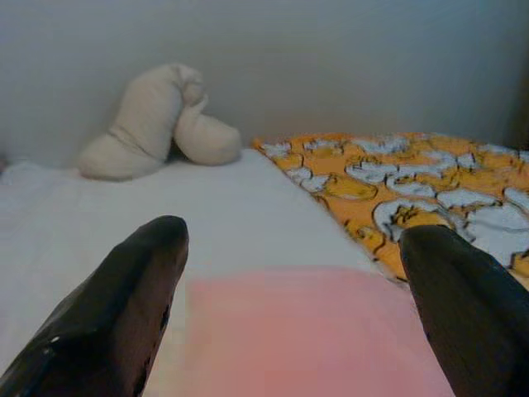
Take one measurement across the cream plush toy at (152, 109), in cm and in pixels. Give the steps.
Actual span ≈ 27.5 cm
Edges: (146, 72), (161, 166)
Span in the image = √((161 − 146)² + (166 − 72)²) = 95 px
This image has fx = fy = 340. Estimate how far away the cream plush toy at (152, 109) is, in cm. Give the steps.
Depth = focal length × actual span ÷ span in the image = 340 × 27.5 ÷ 95 = 98.4 cm
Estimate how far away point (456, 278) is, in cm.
7.3
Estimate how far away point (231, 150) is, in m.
1.045
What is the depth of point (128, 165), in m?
0.944
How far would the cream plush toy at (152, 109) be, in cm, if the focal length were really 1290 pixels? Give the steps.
Depth = focal length × actual span ÷ span in the image = 1290 × 27.5 ÷ 95 = 373.4 cm
